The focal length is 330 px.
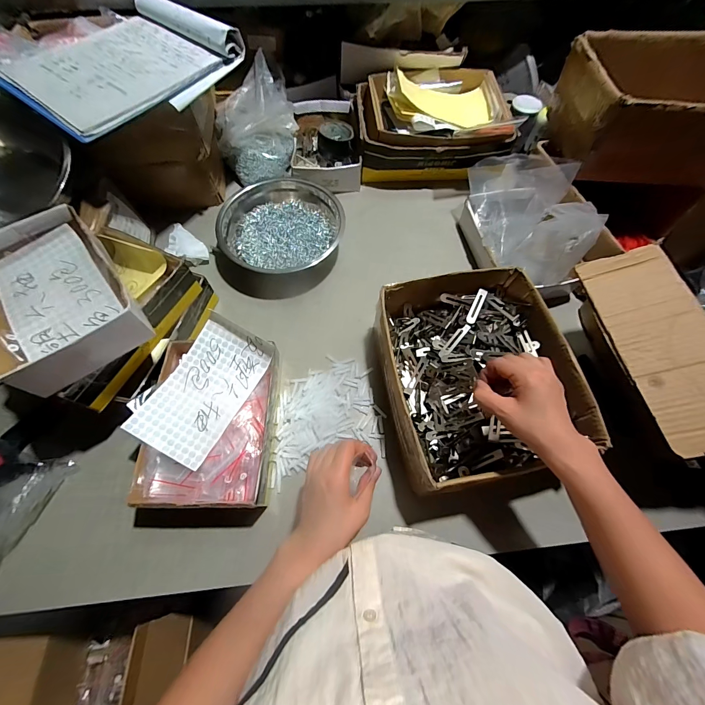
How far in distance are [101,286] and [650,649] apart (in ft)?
2.24

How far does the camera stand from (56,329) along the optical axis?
42.6 centimetres

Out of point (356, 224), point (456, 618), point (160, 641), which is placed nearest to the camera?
point (456, 618)

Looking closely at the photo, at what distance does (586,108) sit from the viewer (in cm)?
57.0

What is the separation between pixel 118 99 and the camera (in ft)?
1.66

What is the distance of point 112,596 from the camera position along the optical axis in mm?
445

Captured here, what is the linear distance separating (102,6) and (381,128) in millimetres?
558

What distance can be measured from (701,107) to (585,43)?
21.2 cm

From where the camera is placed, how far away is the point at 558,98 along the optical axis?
64.5cm

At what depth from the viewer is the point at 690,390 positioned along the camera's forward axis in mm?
407

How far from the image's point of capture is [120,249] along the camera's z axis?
0.56 meters

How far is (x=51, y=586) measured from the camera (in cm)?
45.5

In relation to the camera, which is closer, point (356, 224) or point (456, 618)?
point (456, 618)

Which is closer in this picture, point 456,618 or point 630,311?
point 456,618

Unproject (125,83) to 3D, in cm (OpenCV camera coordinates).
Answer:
(-35.5, -42.1, 51.7)

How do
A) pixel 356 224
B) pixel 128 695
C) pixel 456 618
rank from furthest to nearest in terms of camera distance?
pixel 356 224 → pixel 128 695 → pixel 456 618

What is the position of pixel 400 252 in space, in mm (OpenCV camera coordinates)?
(109, -224, 741)

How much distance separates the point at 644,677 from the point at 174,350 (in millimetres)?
637

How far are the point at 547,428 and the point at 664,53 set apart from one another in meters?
0.74

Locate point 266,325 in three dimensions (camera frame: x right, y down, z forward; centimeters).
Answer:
(-16.5, -5.1, 63.7)

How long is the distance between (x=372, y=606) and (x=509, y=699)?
123 mm

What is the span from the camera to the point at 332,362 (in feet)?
1.99

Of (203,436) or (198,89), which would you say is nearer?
(203,436)
